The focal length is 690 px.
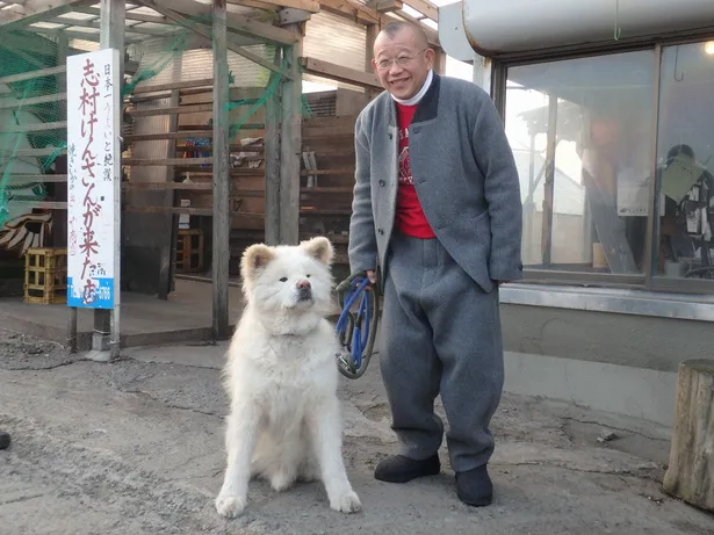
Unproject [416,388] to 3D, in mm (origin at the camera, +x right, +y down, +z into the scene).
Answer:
(286, 583, 3328)

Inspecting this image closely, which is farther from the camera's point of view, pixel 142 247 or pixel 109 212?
pixel 142 247

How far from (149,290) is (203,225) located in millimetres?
3149

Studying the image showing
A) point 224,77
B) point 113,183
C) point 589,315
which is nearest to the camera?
point 589,315

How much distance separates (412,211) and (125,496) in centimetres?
195

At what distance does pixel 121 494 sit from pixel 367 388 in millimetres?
2360

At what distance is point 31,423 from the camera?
4285 mm

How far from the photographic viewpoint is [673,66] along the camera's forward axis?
14.7ft

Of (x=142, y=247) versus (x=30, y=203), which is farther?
(x=142, y=247)

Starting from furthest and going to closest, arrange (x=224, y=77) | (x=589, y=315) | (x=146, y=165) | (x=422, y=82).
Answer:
(x=146, y=165), (x=224, y=77), (x=589, y=315), (x=422, y=82)

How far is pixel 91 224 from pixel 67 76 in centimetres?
127

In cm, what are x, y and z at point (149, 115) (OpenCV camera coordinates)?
(-248, -182, 823)

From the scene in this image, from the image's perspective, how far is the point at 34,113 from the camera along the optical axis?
707cm

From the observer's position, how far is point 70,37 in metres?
7.64

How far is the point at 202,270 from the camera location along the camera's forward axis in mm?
11836

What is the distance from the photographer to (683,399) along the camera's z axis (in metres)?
3.39

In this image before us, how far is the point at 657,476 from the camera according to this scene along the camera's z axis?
371 centimetres

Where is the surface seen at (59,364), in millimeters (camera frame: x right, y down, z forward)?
(-2465, 809, 5723)

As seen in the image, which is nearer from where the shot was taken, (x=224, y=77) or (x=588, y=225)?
(x=588, y=225)

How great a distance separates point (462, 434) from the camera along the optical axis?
3191 millimetres

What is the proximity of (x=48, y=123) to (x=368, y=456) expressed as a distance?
15.7 ft

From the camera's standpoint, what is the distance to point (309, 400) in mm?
3105

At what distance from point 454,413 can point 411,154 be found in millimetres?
1212
